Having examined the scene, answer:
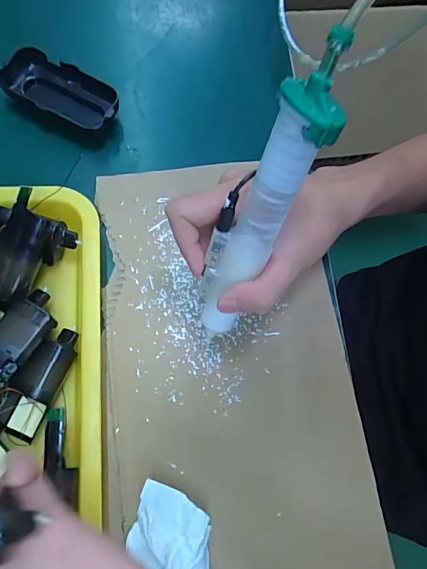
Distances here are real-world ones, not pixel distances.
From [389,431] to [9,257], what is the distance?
36.4 cm

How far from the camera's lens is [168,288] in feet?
1.14

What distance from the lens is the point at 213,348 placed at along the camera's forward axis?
0.33 metres

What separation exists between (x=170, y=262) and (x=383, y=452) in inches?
10.34

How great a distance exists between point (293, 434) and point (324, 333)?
3.53 inches

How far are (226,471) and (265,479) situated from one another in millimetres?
31

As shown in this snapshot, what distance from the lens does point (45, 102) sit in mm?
415

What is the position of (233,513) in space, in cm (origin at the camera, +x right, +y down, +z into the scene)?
(1.6, 17.7, 29.2)

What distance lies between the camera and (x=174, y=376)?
0.32 m

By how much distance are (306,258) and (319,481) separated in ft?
0.57

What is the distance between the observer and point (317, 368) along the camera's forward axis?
0.33m

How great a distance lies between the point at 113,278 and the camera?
346 mm

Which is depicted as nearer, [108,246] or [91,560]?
[91,560]

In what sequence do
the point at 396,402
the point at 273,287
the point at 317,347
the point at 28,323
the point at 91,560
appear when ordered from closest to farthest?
the point at 91,560, the point at 273,287, the point at 28,323, the point at 317,347, the point at 396,402

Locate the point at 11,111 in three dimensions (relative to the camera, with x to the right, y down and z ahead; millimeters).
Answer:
(-200, -168, 404)

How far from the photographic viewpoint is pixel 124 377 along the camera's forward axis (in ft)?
1.04

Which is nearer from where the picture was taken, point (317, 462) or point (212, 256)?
point (212, 256)

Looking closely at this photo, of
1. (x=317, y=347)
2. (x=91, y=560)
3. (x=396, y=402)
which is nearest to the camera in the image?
(x=91, y=560)

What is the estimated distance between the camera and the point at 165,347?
32.8 centimetres

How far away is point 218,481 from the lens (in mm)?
300

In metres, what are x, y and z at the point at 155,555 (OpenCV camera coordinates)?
(-0.040, 0.188, 0.260)

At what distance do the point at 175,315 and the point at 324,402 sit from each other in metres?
0.14

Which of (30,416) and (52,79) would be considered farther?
(52,79)
